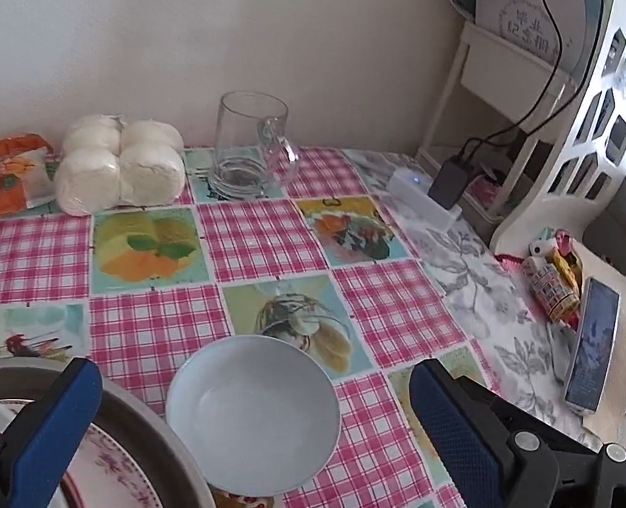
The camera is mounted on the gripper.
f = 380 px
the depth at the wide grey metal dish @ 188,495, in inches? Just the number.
6.6
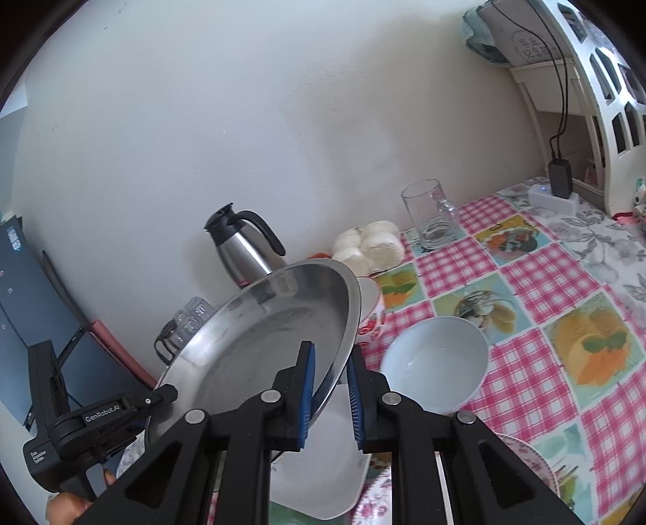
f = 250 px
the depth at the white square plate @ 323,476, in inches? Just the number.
8.7
